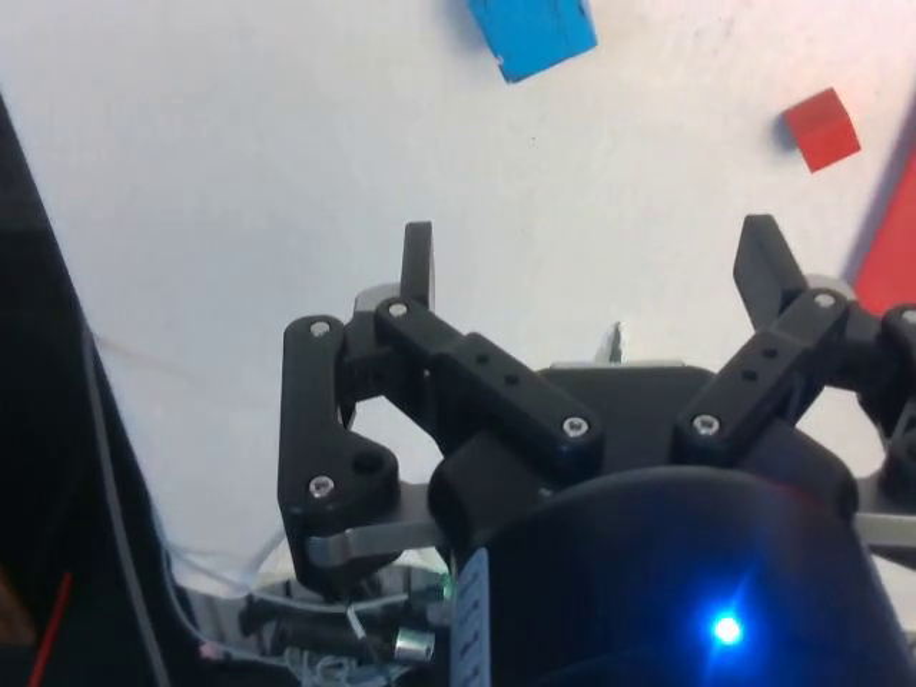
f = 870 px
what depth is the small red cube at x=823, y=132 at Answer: 486 millimetres
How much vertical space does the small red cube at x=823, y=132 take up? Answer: 29 millimetres
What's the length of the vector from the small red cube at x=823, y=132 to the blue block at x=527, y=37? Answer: 183 millimetres
